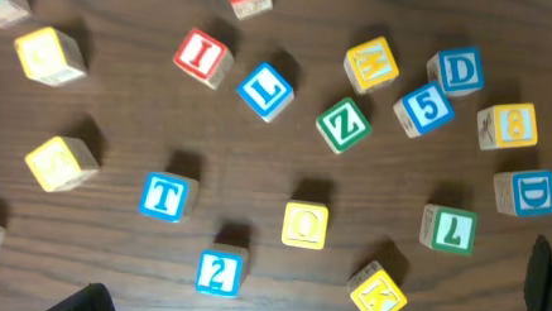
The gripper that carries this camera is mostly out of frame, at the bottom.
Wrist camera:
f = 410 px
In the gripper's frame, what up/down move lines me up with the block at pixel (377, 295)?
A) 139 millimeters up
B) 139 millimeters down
B)
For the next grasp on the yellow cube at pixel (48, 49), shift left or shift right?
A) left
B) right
A)
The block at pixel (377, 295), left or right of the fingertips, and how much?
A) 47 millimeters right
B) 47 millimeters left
A)
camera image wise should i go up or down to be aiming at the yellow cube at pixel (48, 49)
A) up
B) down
A)
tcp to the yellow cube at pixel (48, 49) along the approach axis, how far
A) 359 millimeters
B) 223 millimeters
B)
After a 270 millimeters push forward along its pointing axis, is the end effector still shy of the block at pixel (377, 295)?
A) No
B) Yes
A)
